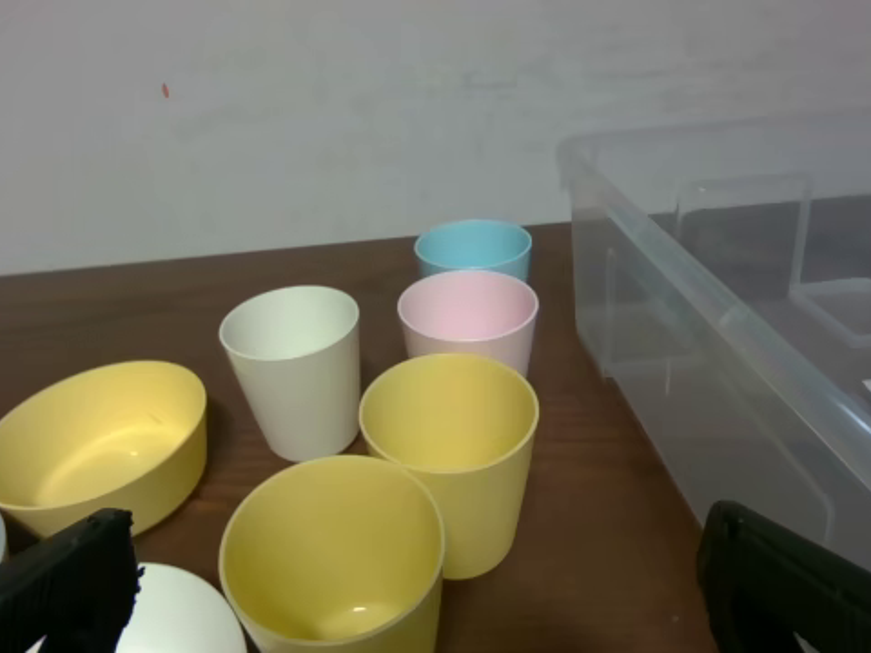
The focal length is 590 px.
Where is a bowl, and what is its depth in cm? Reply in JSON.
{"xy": [97, 447], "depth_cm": 36.9}
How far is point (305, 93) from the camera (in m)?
0.538
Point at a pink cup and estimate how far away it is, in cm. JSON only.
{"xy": [467, 309], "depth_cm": 35.6}
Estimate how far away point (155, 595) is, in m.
0.238
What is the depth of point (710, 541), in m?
0.093
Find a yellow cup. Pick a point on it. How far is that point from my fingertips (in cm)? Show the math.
Where the fingertips would meet: pixel (400, 536), depth ≈ 9.5 cm
Yellow cup: pixel (450, 405), depth ≈ 29.3 cm
Ahead = object depth − fingertip depth = 29.3 − 9.5 = 19.8 cm
Right of the fingertips ≈ 2.3 cm
Down from the fingertips ≈ 0.5 cm
Total distance = √(ahead² + right² + down²) = √(19.8² + 2.3² + 0.5²) = 19.9 cm
